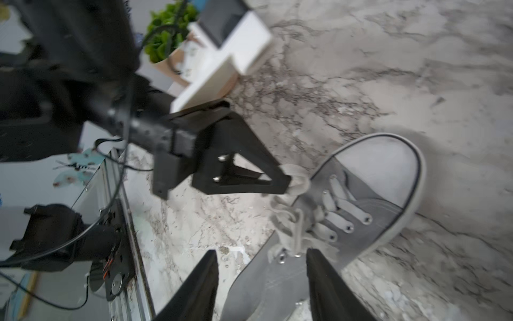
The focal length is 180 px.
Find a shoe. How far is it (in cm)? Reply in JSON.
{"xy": [355, 205], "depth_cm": 15.8}
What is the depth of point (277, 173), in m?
0.155
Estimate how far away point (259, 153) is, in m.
0.152
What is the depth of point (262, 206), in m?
0.254
